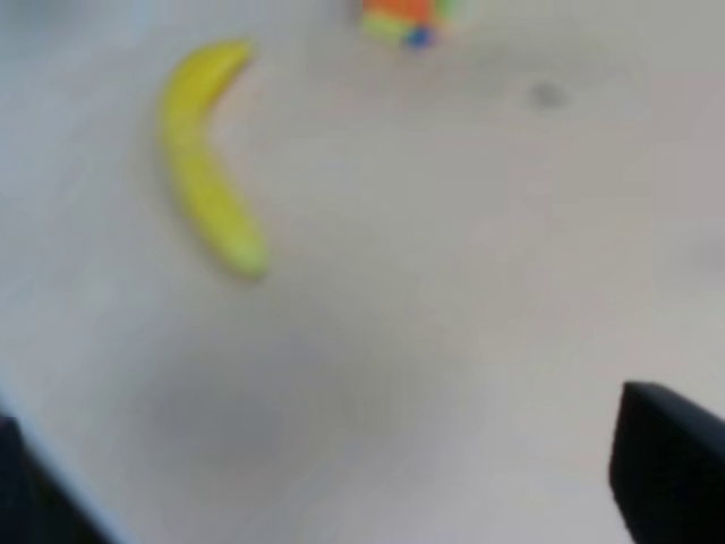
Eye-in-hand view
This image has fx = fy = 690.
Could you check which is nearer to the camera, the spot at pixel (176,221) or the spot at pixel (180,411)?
That would be the spot at pixel (180,411).

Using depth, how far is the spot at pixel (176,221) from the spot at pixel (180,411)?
Straight line: 12.6 cm.

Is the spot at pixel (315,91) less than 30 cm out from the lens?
no

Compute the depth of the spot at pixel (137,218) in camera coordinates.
The camera is 43.7 cm from the spot at pixel (137,218).

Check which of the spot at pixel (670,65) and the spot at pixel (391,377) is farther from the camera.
My answer is the spot at pixel (670,65).

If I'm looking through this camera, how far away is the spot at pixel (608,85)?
Its depth is about 50.6 cm.

